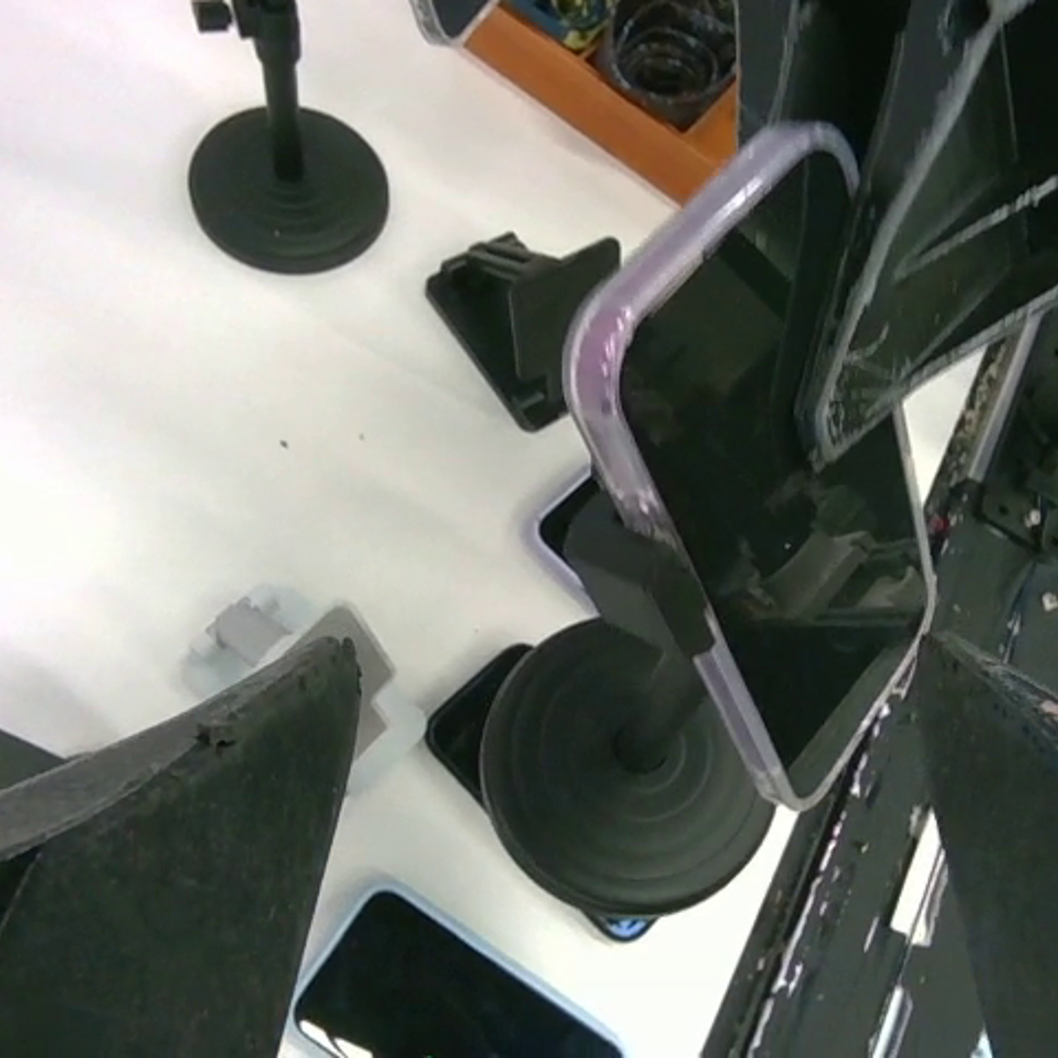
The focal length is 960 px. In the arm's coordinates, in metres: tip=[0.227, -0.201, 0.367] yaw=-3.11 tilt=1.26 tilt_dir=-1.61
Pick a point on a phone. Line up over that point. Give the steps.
Phone: at (796, 534)
Going straight down, the gripper lands at: (516, 793)
Offset right in the image ≈ 0.040 m
Offset up in the image ≈ 0.033 m
Image right, in the arm's axes = (cos(yaw), sin(yaw)) = (cos(-3.11), sin(-3.11)) = (-1.000, -0.032)
Image up, in the arm's axes = (-sin(yaw), cos(yaw)) = (0.032, -1.000)
Move = offset right × image right + offset up × image up = 0.040 × (-1.000, -0.032) + 0.033 × (0.032, -1.000) = (-0.039, -0.034) m
Goal = tip + move = (0.227, -0.201) + (-0.039, -0.034) = (0.188, -0.235) m
Distance to move = √((-0.039)² + (-0.034)²) = 0.052 m
Lined up already (within 0.02 m)? 0.052 ≥ 0.02, so no
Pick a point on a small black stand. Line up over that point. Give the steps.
Small black stand: at (523, 325)
Going straight down, the gripper lands at: (516, 793)
Offset right in the image ≈ 0.001 m
Offset up in the image ≈ 0.241 m
Image right, in the arm's axes = (cos(yaw), sin(yaw)) = (cos(-3.11), sin(-3.11)) = (-1.000, -0.032)
Image up, in the arm's axes = (-sin(yaw), cos(yaw)) = (0.032, -1.000)
Move = offset right × image right + offset up × image up = 0.001 × (-1.000, -0.032) + 0.241 × (0.032, -1.000) = (0.007, -0.241) m
Goal = tip + move = (0.227, -0.201) + (0.007, -0.241) = (0.234, -0.442) m
Distance to move = √(0.007² + (-0.241)²) = 0.241 m
Lined up already (within 0.02 m)? 0.241 ≥ 0.02, so no
